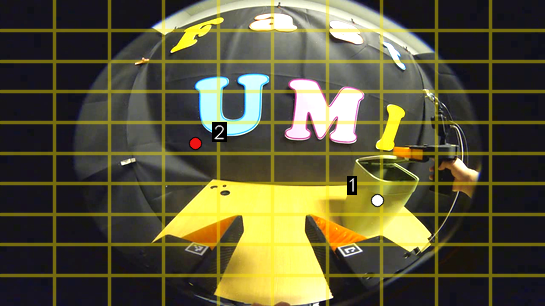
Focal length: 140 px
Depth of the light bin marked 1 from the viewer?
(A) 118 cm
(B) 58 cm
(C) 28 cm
(C)
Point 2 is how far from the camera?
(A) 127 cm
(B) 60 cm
(B)
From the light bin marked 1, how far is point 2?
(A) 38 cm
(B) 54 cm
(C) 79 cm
(C)
